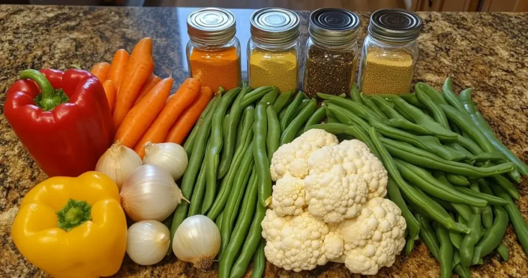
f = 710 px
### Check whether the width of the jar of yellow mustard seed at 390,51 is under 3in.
Yes

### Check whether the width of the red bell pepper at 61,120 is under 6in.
Yes

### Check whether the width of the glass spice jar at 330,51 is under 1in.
No

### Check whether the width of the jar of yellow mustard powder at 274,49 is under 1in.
No

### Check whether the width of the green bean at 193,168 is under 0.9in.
Yes

